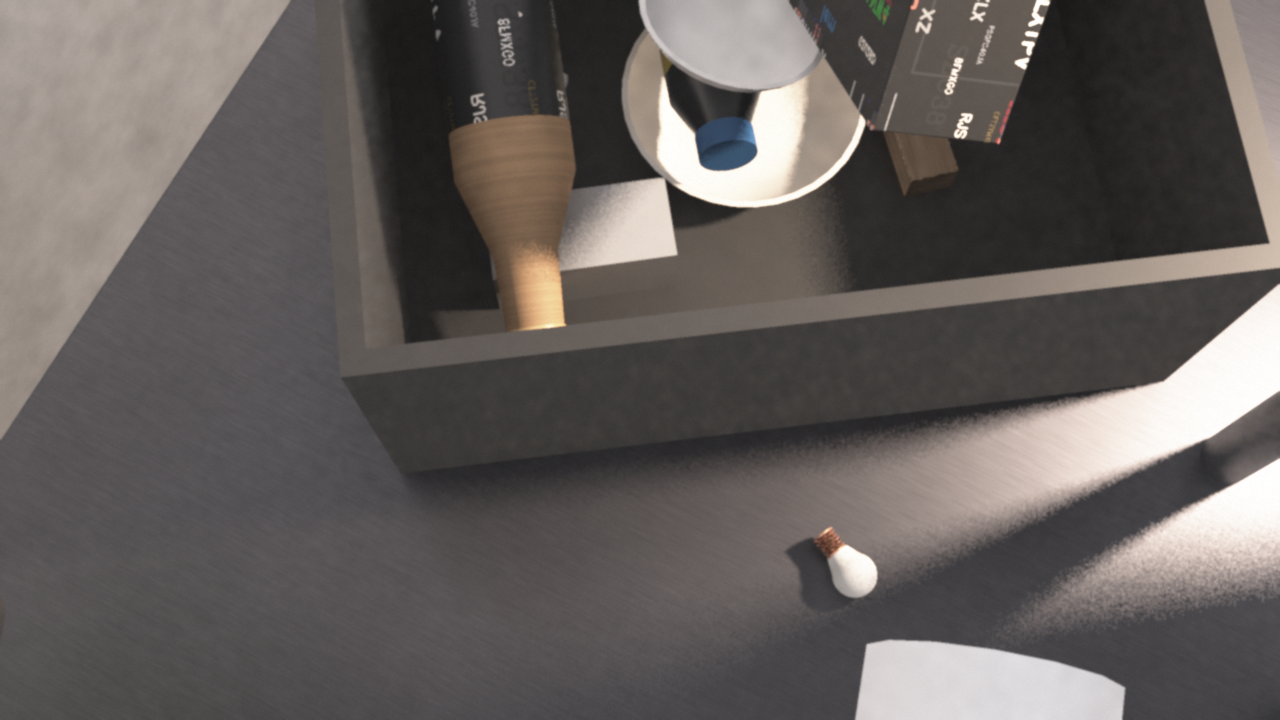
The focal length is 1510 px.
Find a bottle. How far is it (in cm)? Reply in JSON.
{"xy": [510, 143], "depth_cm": 71.6}
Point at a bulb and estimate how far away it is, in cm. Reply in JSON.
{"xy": [847, 566], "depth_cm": 74.1}
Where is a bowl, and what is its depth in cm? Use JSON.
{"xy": [733, 41], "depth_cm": 74.1}
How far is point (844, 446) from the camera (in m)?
0.78
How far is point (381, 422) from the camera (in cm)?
68.2
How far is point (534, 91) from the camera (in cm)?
72.1
